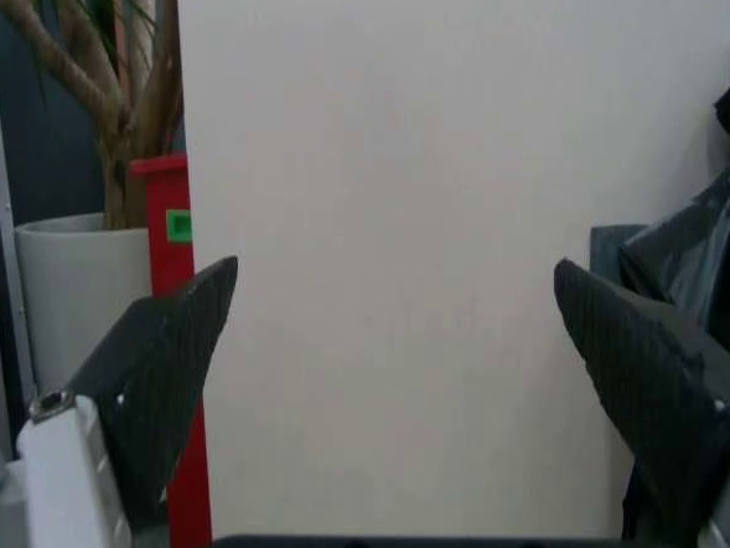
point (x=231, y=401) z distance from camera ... 52.2 cm.
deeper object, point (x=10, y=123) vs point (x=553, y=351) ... Point (x=10, y=123).
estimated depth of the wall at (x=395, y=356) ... 48.0 cm.
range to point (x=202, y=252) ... 50.2 cm.
